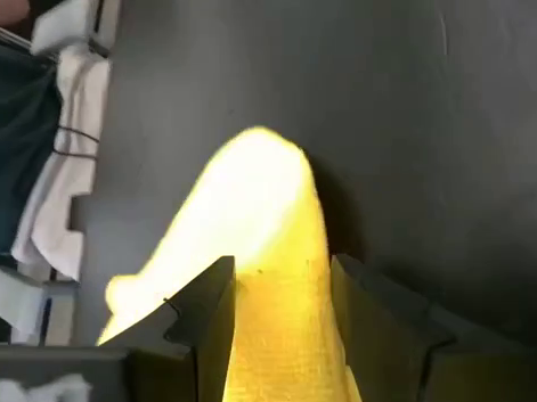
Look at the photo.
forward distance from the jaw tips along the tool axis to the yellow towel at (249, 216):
2.1 centimetres
